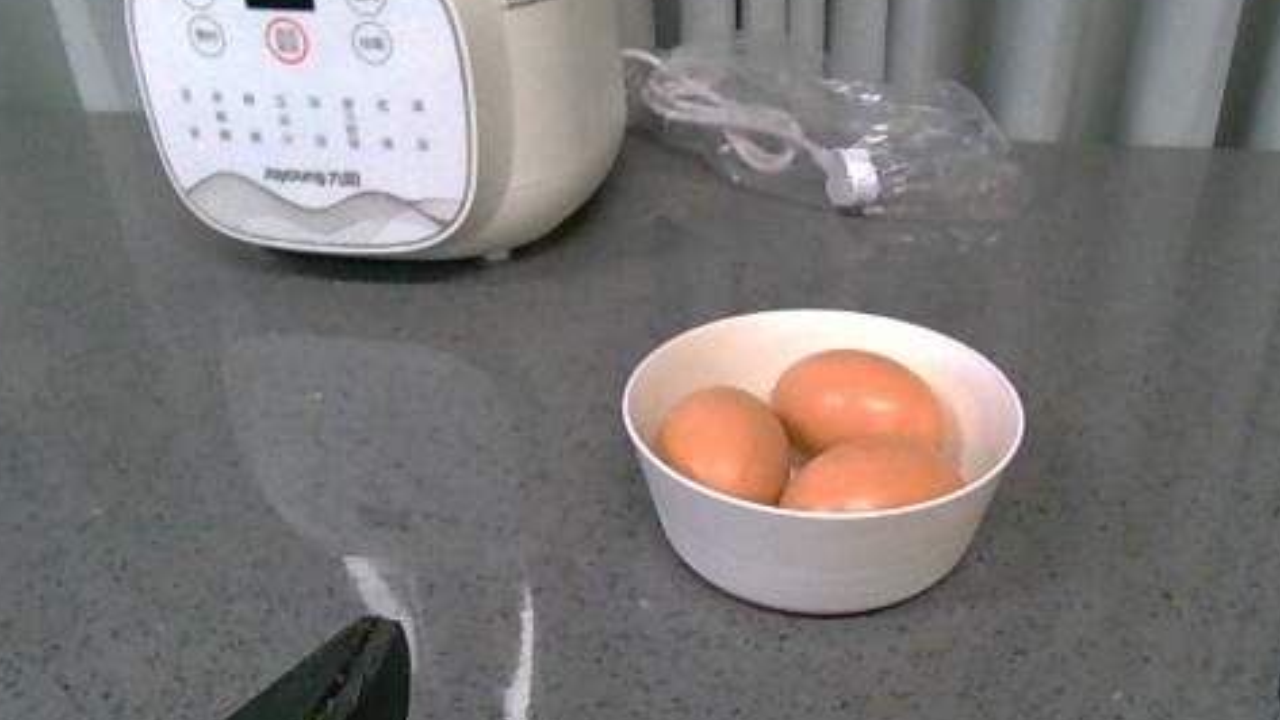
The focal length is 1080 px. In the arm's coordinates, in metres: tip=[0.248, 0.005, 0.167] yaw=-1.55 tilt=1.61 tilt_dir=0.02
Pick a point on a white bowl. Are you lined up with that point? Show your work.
White bowl: pixel (824, 540)
Going straight down, the gripper lands: below the image
Error right in the image ≈ 0.011 m
Error up in the image ≈ 0.154 m
Image right, in the arm's axes = (cos(yaw), sin(yaw)) = (cos(-1.55), sin(-1.55)) = (0.021, -1.000)
Image up, in the arm's axes = (-sin(yaw), cos(yaw)) = (1.000, 0.021)
Move = error right * image right + error up * image up = 0.011 * (0.021, -1.000) + 0.154 * (1.000, 0.021) = (0.154, -0.008) m
Target = tip + move = (0.248, 0.005) + (0.154, -0.008) = (0.402, -0.003) m
Distance to move = sqrt(0.154^2 + (-0.008)^2) = 0.154 m
Lined up (within 0.02 m)? 0.154 >= 0.02, so no
